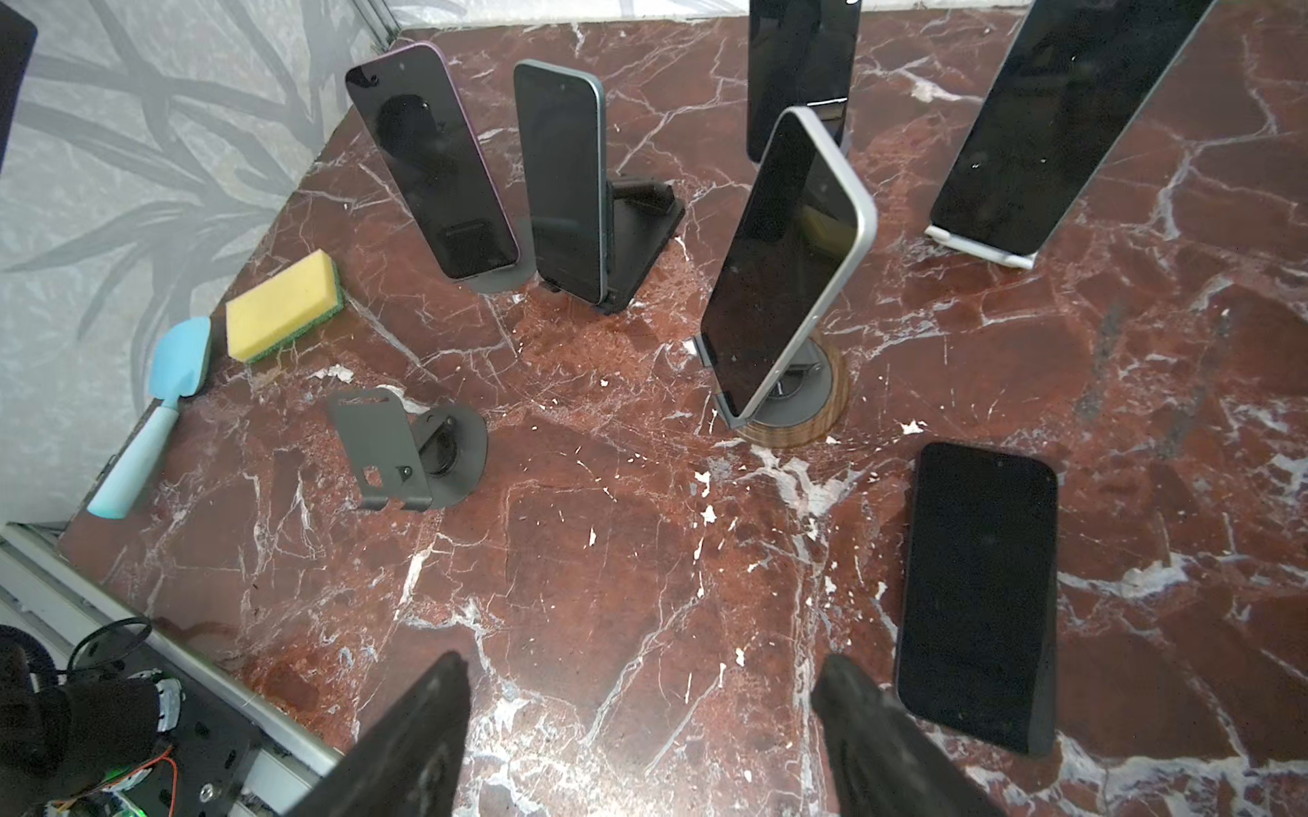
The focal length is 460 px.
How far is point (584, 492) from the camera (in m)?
0.339
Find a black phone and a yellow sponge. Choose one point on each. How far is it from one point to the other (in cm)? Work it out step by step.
Black phone: at (801, 32), depth ~ 31.4 cm
Yellow sponge: at (297, 299), depth ~ 45.8 cm
Offset across the image ~ 47.0 cm
Depth offset = 45.8 - 31.4 = 14.4 cm
Straight-line distance = sqrt(offset across the image**2 + depth offset**2) = sqrt(47.0**2 + 14.4**2) = 49.2 cm
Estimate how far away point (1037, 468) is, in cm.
26.7
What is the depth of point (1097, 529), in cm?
25.8
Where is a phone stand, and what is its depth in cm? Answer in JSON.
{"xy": [392, 455], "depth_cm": 31.7}
